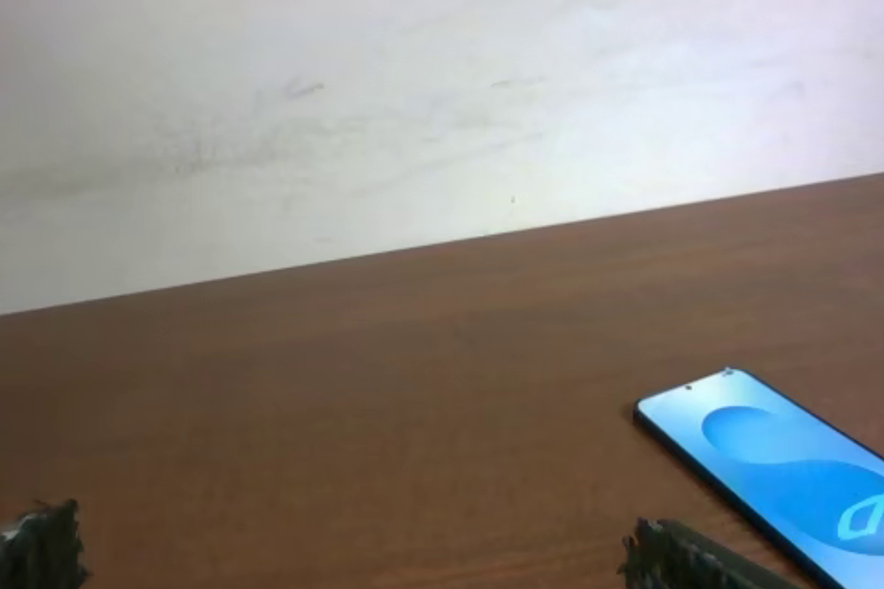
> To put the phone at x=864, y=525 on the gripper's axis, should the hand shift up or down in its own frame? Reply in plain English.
For pointing at the phone at x=864, y=525, the required vertical shift in the gripper's own frame is down.
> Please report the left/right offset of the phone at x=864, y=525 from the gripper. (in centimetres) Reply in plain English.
The left/right displacement of the phone at x=864, y=525 relative to the tool tip is 21.9 centimetres right.
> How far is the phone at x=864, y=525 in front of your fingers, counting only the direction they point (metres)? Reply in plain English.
In the pointing direction, the distance still to close between the jaws and the phone at x=864, y=525 is 0.127 metres.
